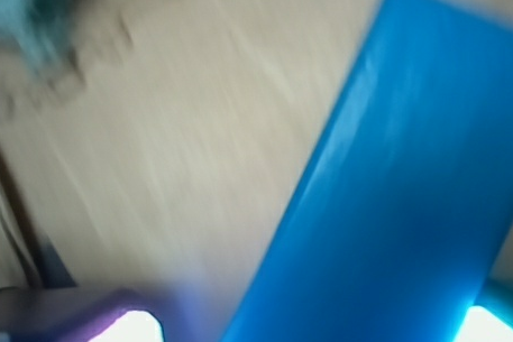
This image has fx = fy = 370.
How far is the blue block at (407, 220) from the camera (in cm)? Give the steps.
Actual span ≈ 2.9 cm
Endpoints: (304, 172), (493, 261)
Span in the image = √((493 - 304)² + (261 - 172)²) = 209 px
Distance from the camera = focal length × actual span / span in the image = 370 × 2.9 / 209 = 5.1 cm
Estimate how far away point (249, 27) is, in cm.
6.6
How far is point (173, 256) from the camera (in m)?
0.068
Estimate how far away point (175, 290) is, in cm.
6.8
